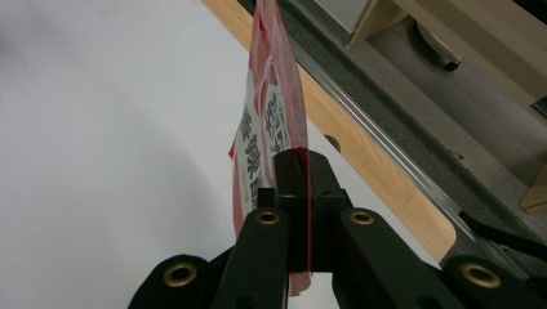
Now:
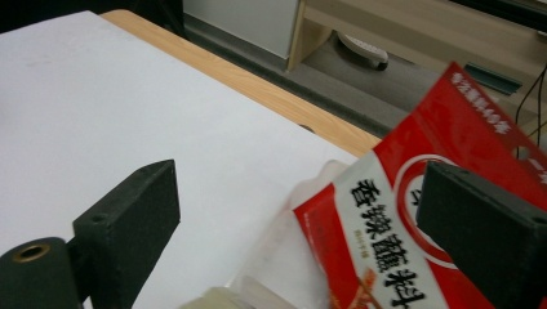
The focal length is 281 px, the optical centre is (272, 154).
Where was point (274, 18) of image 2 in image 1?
out of view
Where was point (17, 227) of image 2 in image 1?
[69, 172]
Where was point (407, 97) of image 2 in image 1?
[465, 108]
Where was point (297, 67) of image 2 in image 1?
[359, 44]
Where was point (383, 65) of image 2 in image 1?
[454, 65]
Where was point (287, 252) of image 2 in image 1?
hidden
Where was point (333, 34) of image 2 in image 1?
[411, 15]
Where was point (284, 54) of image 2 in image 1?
[350, 28]
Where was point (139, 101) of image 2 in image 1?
[188, 75]
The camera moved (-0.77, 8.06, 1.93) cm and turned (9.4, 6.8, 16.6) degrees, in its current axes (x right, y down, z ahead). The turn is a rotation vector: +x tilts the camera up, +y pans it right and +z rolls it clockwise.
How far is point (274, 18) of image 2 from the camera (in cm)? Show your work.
Same point in image 1: out of view, so can't triangulate
Depth ≈ 148.6 cm
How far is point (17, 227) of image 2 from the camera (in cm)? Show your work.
Same point in image 1: (69, 172)
Lens distortion: small
Without the rotation = (69, 172) rotated by (-9.4, -6.8, -16.6) degrees = (26, 295)
Parallax in y = 295 − 227 = 68 px
Pixels from centre = 295 − 154 = 141 px
Depth = (focal length × move down − pixels from centre × move ahead) ÷ parallax = (281 × 8.06 − 141 × 1.93) ÷ 68 = (2264.86 − 272.13) ÷ 68 = 1992.73 ÷ 68 = 29.3 cm
